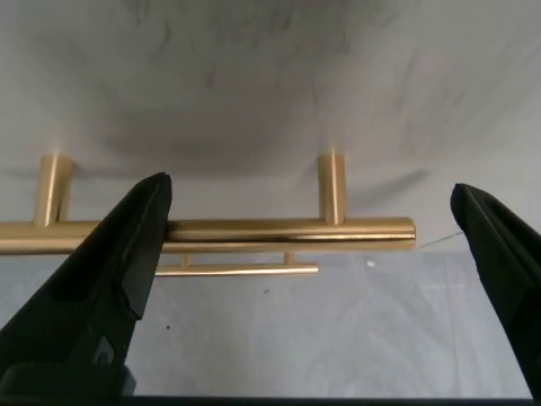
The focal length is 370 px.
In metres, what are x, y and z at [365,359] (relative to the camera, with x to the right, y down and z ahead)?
(0.129, 0.212, 0.492)

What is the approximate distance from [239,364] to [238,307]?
0.243 ft

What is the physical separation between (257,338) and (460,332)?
0.28 meters

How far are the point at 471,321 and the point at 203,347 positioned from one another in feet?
1.23

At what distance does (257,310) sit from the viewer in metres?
0.51

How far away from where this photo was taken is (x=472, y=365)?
491mm

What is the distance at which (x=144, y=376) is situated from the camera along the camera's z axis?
19.15 inches

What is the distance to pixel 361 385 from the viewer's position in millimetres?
485

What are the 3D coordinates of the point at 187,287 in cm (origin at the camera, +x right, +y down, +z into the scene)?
(-11.3, 11.6, 51.3)

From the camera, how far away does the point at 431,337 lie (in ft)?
1.64

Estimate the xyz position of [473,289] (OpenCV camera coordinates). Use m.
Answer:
(0.293, 0.124, 0.514)

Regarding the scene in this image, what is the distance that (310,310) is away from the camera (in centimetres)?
50.5

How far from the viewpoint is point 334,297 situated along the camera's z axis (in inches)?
20.07

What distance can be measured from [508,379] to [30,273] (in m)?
0.67

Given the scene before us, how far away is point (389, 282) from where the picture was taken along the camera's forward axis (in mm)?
515

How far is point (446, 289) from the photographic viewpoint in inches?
20.24

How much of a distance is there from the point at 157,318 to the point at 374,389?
307mm
